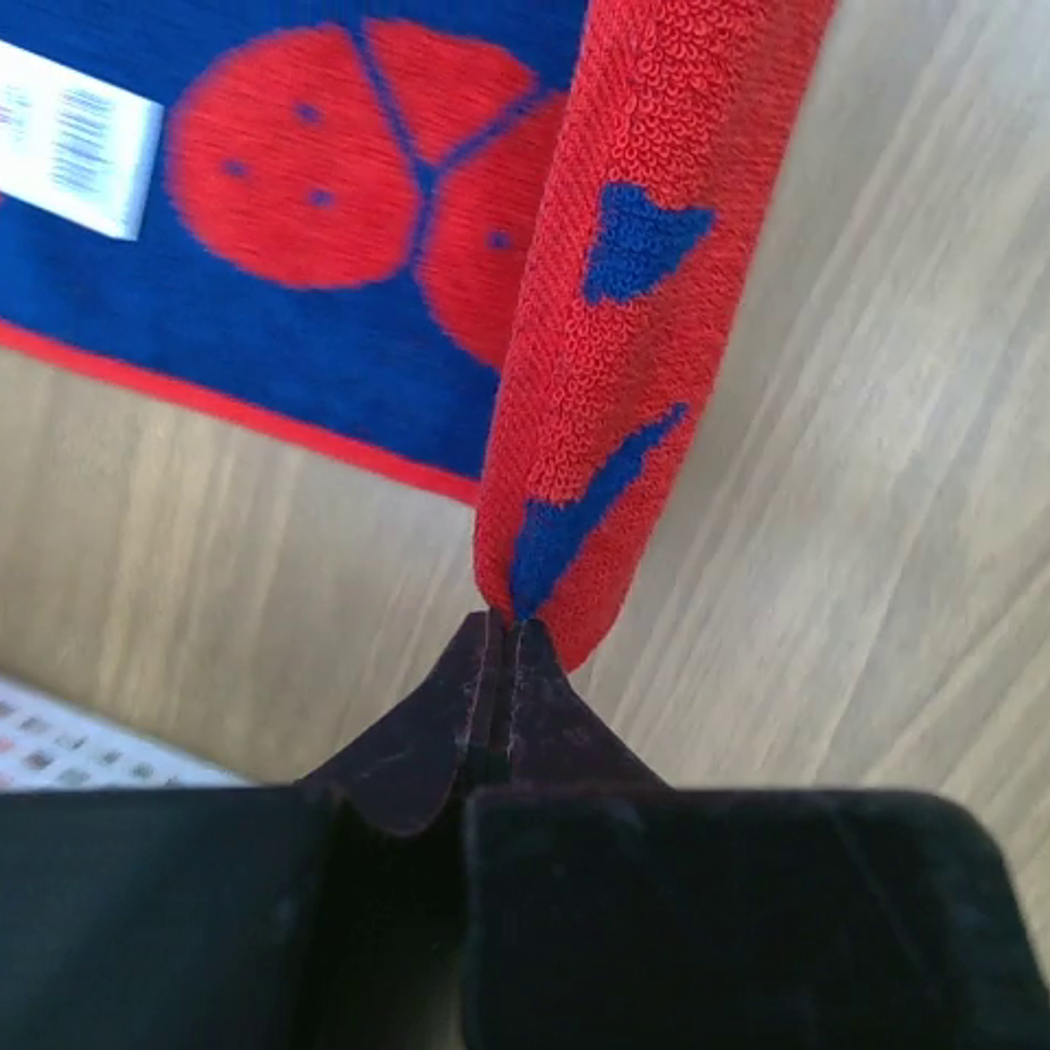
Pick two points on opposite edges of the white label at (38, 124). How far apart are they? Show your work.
Real size ≈ 3.2 cm
Opposite edges: (11, 194), (62, 66)
Apparent size = √((62 − 11)² + (194 − 66)²) = 138 px
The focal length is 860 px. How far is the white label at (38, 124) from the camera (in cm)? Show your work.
Depth = focal length × real size ÷ apparent size = 860 × 3.2 ÷ 138 = 19.9 cm
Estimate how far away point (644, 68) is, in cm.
11.8
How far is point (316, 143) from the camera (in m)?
0.179
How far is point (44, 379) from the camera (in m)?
0.213
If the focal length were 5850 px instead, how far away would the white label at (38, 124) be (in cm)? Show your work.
Depth = focal length × real size ÷ apparent size = 5850 × 3.2 ÷ 138 = 135.7 cm
